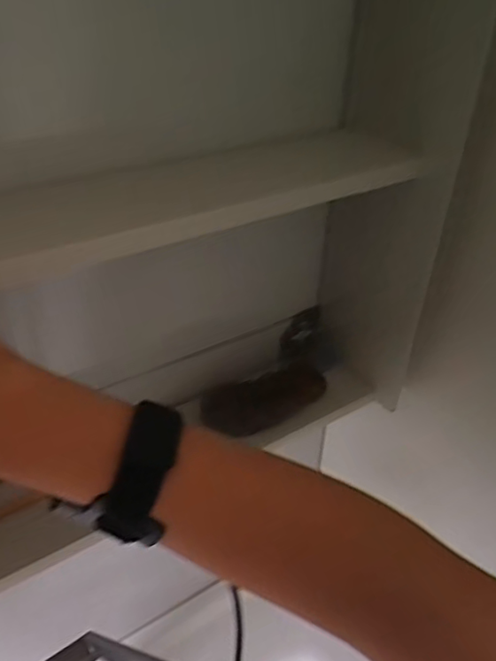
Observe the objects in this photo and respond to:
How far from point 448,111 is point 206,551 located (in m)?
0.357

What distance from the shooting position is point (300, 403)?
558 mm

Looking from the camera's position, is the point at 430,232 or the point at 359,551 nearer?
the point at 359,551

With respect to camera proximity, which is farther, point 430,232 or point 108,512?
point 430,232

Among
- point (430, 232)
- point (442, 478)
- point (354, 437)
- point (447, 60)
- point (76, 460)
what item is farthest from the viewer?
point (354, 437)

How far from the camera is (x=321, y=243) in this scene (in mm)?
606

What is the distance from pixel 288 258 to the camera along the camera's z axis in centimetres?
63.5

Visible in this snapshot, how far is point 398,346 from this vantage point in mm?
571

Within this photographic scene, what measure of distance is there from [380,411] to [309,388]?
3.63 inches

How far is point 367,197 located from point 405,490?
301 millimetres

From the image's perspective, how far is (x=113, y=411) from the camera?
0.288 m

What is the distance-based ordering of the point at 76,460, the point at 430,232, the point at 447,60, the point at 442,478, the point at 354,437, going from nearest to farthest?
the point at 76,460, the point at 447,60, the point at 430,232, the point at 442,478, the point at 354,437

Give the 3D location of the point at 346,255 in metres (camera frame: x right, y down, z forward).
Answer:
(0.094, -0.070, 0.588)

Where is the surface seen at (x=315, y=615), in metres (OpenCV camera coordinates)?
(0.034, 0.141, 0.288)

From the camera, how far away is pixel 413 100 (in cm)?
48.5

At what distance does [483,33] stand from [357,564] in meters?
0.353

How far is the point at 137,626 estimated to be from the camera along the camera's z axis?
2.412 ft

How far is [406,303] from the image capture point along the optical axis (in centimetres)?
55.2

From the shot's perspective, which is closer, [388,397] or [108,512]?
[108,512]

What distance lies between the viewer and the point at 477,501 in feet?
1.821

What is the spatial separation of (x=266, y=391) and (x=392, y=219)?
18.7cm

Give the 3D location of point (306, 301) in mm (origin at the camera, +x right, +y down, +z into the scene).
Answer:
(61, -28, 634)

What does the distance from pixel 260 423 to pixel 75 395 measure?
27.5 centimetres
